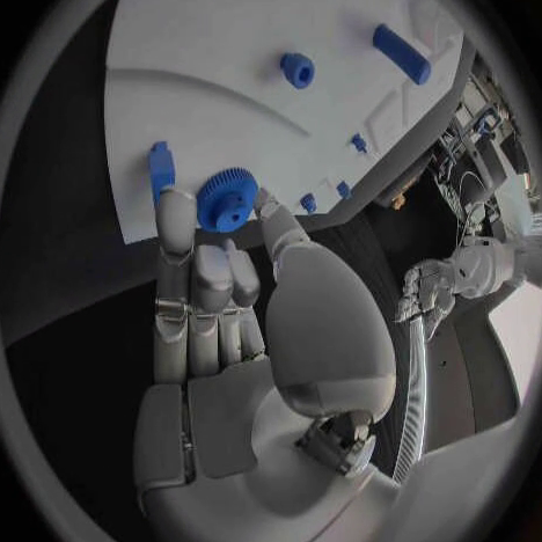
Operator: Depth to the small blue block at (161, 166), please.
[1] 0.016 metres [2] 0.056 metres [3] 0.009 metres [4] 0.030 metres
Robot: [2] 0.056 metres
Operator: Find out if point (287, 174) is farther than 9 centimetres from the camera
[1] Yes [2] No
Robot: [1] Yes
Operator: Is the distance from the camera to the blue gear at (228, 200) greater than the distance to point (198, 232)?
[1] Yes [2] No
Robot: [2] No
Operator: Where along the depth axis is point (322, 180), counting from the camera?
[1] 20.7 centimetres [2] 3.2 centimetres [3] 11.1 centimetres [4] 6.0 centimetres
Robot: [1] 20.7 centimetres
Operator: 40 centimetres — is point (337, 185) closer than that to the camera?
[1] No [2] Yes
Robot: [2] Yes
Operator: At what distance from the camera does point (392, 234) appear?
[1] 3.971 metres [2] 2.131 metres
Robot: [2] 2.131 metres
